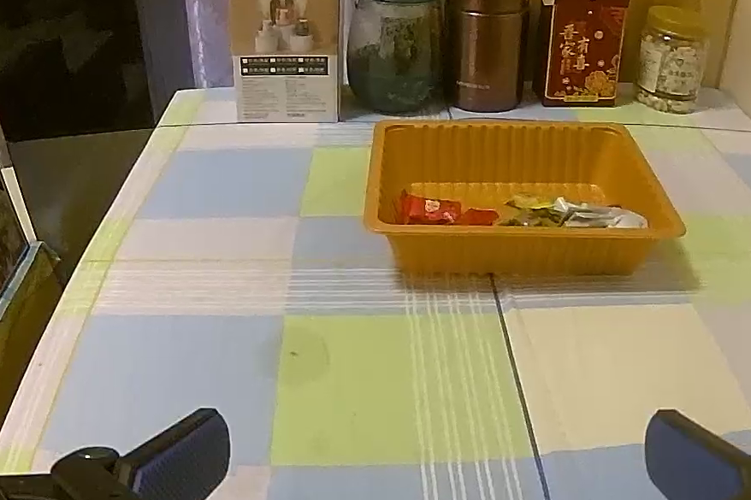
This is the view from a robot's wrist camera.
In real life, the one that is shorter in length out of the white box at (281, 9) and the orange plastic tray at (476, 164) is the white box.
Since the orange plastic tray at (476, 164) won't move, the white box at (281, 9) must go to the right in the image to meet it.
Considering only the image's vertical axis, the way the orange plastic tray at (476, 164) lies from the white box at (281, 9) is down.
